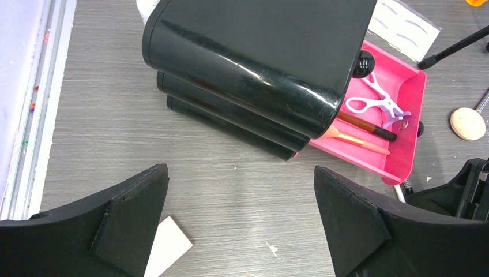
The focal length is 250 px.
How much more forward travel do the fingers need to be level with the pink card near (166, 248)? Around 0.019 m forward.
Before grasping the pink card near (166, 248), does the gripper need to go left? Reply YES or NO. YES
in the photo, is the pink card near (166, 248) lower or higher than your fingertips In the photo, the pink card near (166, 248) appears lower than the fingertips.
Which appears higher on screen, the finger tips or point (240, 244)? The finger tips are higher in the photo.
